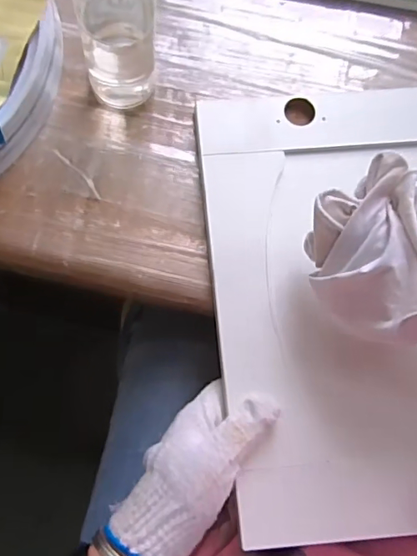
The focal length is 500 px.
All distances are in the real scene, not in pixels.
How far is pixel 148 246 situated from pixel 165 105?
12.8 centimetres

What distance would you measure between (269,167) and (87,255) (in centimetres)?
16.3

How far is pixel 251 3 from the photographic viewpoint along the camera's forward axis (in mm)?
456

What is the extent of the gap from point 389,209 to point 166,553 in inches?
10.11

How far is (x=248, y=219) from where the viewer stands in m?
0.395

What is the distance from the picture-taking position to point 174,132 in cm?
42.2

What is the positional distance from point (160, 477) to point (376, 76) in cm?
37.5

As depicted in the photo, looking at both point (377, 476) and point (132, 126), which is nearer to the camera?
point (377, 476)

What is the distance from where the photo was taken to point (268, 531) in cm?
34.5

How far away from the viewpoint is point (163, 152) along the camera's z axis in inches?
16.36

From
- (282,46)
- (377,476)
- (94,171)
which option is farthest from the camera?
(282,46)

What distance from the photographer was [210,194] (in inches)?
15.53

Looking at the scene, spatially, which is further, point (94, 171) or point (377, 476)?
point (94, 171)

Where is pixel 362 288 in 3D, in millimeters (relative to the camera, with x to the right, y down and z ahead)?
(93, 6, 315)

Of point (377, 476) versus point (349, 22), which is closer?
point (377, 476)

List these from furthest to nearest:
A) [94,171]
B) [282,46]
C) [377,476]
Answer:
1. [282,46]
2. [94,171]
3. [377,476]

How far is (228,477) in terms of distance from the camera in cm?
32.5

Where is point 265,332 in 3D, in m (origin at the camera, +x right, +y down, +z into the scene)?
(0.041, 0.040, 0.375)

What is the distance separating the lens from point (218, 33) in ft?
1.455

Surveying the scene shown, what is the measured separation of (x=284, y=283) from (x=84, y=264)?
155 mm

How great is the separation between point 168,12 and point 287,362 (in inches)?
12.64

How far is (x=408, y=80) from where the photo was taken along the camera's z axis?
17.75 inches

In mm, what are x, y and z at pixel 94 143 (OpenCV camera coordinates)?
(-95, -112, 408)
